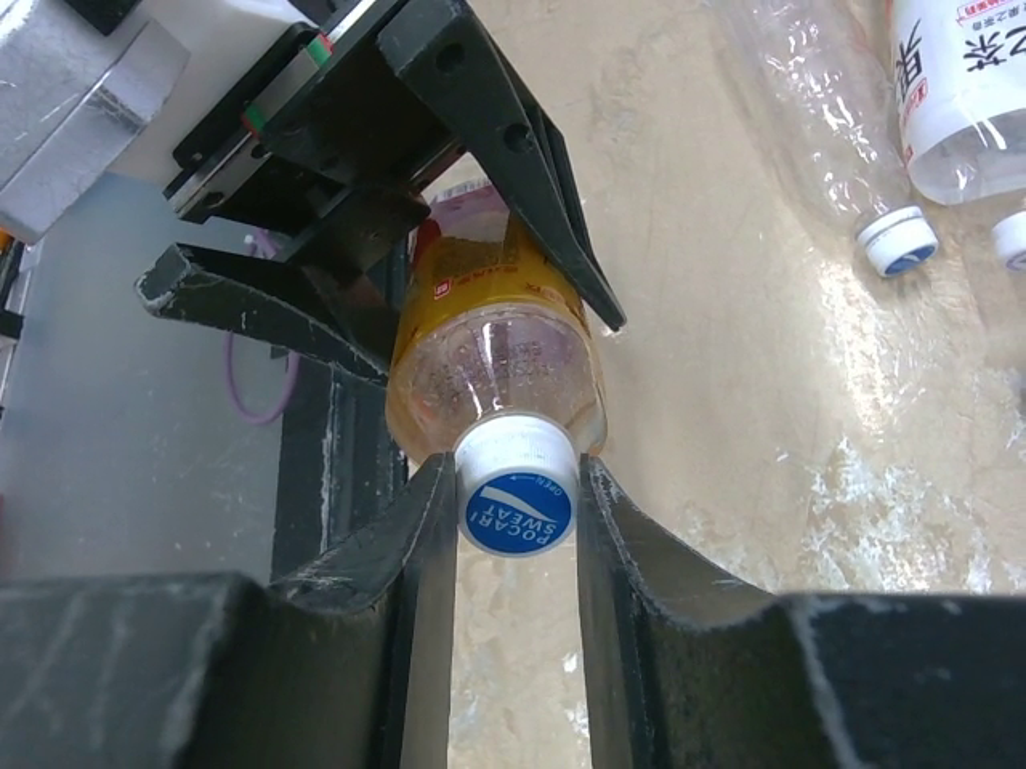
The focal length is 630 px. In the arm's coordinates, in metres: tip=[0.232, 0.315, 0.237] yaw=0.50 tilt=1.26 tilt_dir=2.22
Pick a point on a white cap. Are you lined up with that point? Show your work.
White cap: at (518, 481)
Where the gripper would land if it went straight down: (519, 469)
Gap right in the image ≈ 0.004 m
Gap up in the image ≈ -0.005 m
Image right, in the arm's axes = (cos(yaw), sin(yaw)) = (cos(0.50), sin(0.50)) = (0.878, 0.479)
Image up, in the arm's axes = (-sin(yaw), cos(yaw)) = (-0.479, 0.878)
Move = gap right * image right + gap up * image up = 0.004 * (0.878, 0.479) + (-0.005) * (-0.479, 0.878) = (0.006, -0.002) m
New position = tip + move = (0.232, 0.315) + (0.006, -0.002) = (0.238, 0.313) m
Length of the move = sqrt(0.006^2 + (-0.002)^2) = 0.006 m
Lined up (within 0.02 m)? 0.006 < 0.02, so yes
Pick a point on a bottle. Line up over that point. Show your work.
Bottle: at (818, 88)
Where the gripper would land if it went straight down: (519, 469)
Gap right in the image ≈ 0.099 m
Gap up in the image ≈ 0.232 m
Image right, in the arm's axes = (cos(yaw), sin(yaw)) = (cos(0.50), sin(0.50)) = (0.878, 0.479)
Image up, in the arm's axes = (-sin(yaw), cos(yaw)) = (-0.479, 0.878)
Move = gap right * image right + gap up * image up = 0.099 * (0.878, 0.479) + 0.232 * (-0.479, 0.878) = (-0.024, 0.251) m
New position = tip + move = (0.232, 0.315) + (-0.024, 0.251) = (0.208, 0.566) m
Length of the move = sqrt((-0.024)^2 + 0.251^2) = 0.252 m
Lined up already (within 0.02 m)? 0.252 >= 0.02, so no
